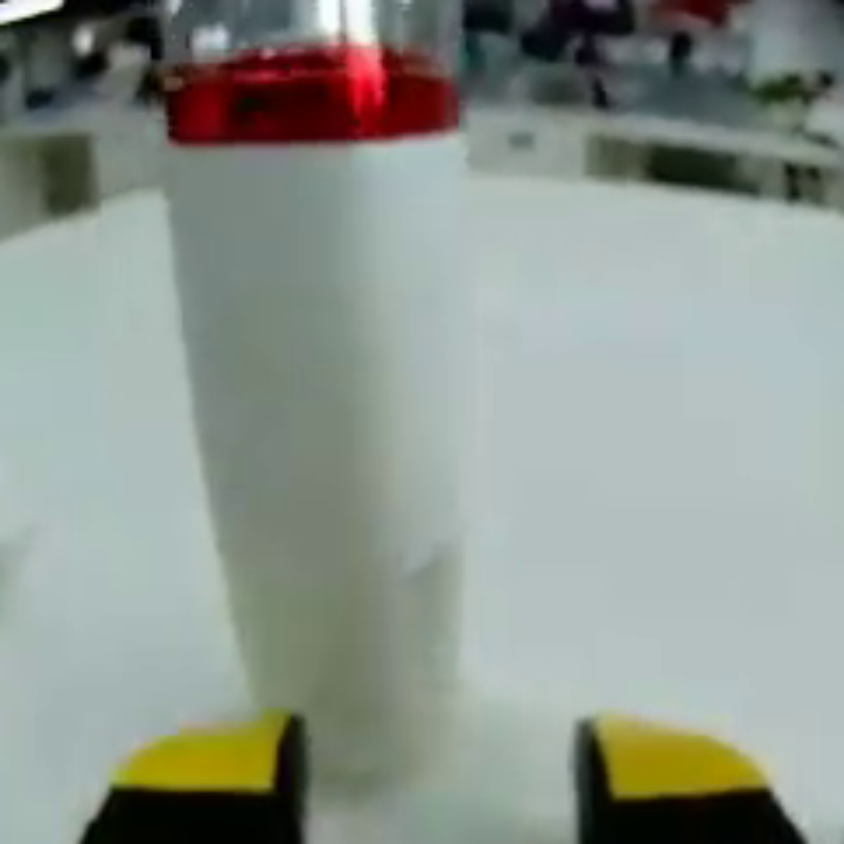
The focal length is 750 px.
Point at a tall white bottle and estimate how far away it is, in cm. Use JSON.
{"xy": [313, 173], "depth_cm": 9.3}
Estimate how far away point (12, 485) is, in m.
0.233
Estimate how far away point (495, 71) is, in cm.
405.4
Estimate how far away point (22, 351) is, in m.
0.356
